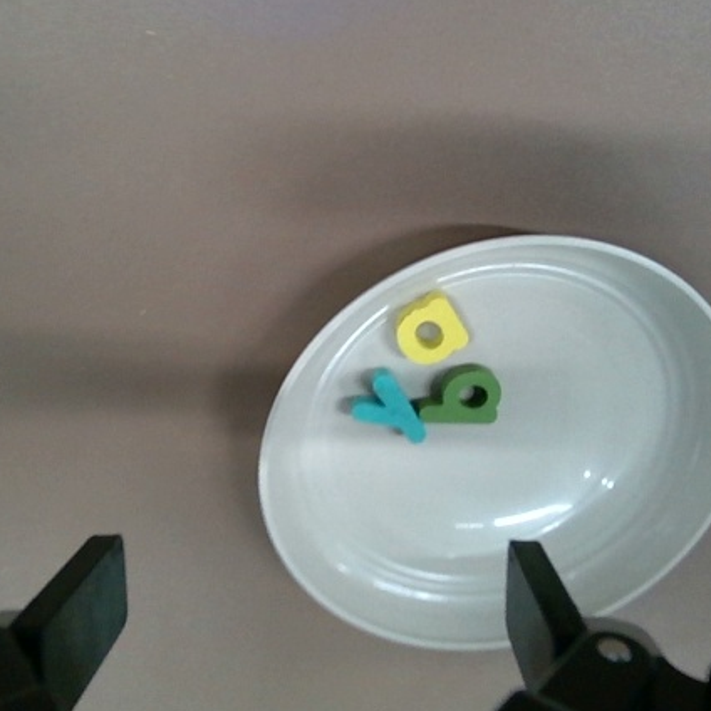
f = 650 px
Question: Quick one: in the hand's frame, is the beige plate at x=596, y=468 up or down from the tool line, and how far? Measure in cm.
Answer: Down 2.2 centimeters

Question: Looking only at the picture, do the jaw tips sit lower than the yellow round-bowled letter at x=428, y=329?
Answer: Yes

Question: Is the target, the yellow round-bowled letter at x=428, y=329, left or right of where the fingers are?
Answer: Right

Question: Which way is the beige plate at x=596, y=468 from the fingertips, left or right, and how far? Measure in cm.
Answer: Right 11.5 centimeters

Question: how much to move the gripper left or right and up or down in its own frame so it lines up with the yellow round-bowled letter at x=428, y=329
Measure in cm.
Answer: Right 3.6 centimeters, then up 4.5 centimeters

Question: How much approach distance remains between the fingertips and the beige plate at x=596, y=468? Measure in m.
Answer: 0.121 meters

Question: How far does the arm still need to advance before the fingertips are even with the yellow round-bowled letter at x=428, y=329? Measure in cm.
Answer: 9.3 centimeters

